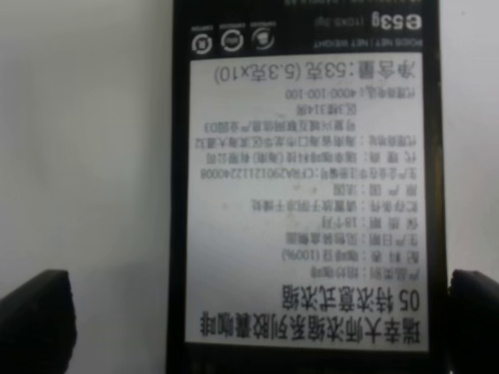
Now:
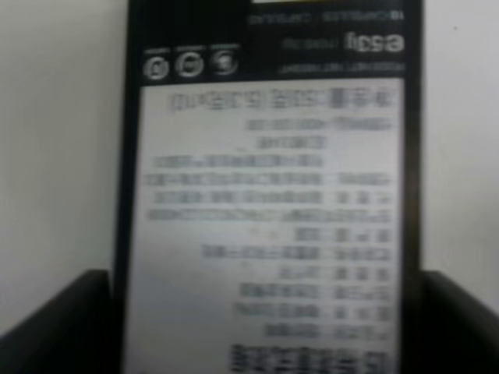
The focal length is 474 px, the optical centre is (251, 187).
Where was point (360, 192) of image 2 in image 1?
[390, 153]
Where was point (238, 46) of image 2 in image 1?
[274, 24]
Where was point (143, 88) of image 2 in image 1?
[192, 62]
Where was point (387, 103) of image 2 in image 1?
[410, 74]
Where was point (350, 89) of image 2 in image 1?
[376, 62]
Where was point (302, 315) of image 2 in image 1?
[343, 260]
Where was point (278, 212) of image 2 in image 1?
[318, 170]
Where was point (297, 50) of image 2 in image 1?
[329, 27]
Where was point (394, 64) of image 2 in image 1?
[413, 40]
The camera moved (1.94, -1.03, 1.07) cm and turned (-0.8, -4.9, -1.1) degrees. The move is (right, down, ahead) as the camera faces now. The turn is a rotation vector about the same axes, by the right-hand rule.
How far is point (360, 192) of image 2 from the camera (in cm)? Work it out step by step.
Match in image 1: (390, 153)
Lens distortion: small
With the camera's turn undone = (390, 153) rotated by (0.8, 4.9, 1.1) degrees = (436, 148)
Disparity in x = 436 - 360 = 76 px
Pixels from centre = 436 - 251 = 185 px
Depth = (focal length * move right - pixels from centre * move ahead) / disparity = (474 * 1.94 - 185 * 1.07) / 76 = (919.56 - 197.95) / 76 = 721.61 / 76 = 9.5 cm
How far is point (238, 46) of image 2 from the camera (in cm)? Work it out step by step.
Match in image 1: (274, 24)
Lens distortion: small
With the camera's turn undone = (274, 24) rotated by (0.8, 4.9, 1.1) degrees = (318, 16)
Disparity in x = 318 - 238 = 80 px
Pixels from centre = 318 - 251 = 67 px
Depth = (focal length * move right - pixels from centre * move ahead) / disparity = (474 * 1.94 - 67 * 1.07) / 80 = (919.56 - 71.69) / 80 = 847.87 / 80 = 10.6 cm
